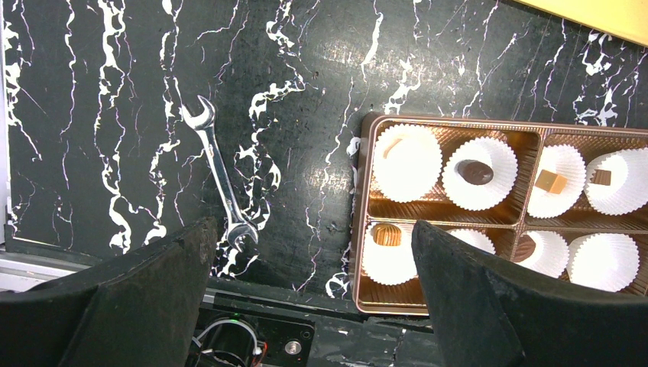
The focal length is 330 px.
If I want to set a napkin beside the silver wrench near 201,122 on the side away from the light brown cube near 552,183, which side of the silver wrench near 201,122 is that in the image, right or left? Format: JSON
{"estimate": "left"}
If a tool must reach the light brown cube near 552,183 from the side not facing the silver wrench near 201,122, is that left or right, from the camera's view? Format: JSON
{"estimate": "right"}
